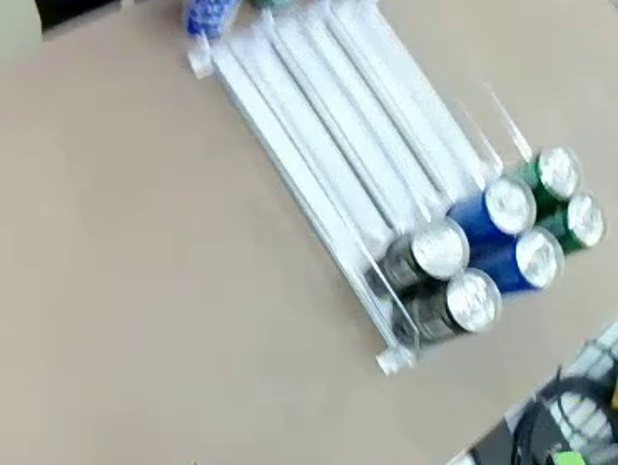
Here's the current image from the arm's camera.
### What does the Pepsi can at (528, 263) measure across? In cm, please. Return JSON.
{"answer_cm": 4.3}

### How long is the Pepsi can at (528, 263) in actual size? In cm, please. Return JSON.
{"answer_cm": 6.6}

